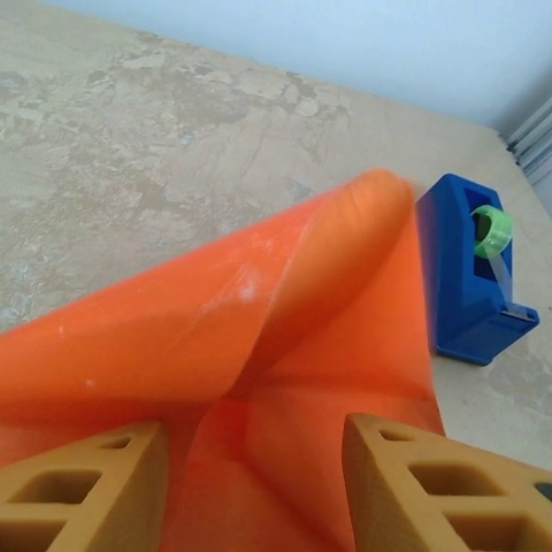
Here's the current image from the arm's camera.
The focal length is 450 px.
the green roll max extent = 43mm
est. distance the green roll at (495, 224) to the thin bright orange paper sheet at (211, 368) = 354mm
